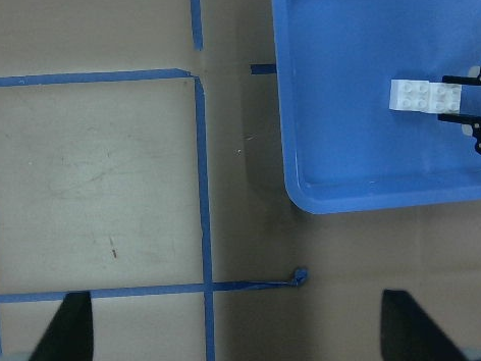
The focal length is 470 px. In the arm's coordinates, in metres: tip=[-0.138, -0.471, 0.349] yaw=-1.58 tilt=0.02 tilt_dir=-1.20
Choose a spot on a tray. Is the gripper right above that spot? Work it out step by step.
Tray: at (333, 34)
Where the gripper would land: (207, 147)
Gap right in the image ≈ 0.136 m
Gap up in the image ≈ 0.120 m
Image right, in the arm's axes = (cos(yaw), sin(yaw)) = (cos(-1.58), sin(-1.58)) = (-0.009, -1.000)
Image up, in the arm's axes = (-sin(yaw), cos(yaw)) = (1.000, -0.009)
Move = gap right × image right + gap up × image up = 0.136 × (-0.009, -1.000) + 0.120 × (1.000, -0.009) = (0.119, -0.137) m
New position = tip + move = (-0.138, -0.471) + (0.119, -0.137) = (-0.019, -0.608) m
Length of the move = √(0.119² + (-0.137)²) = 0.181 m
Lined up (within 0.02 m)? 0.181 ≥ 0.02, so no
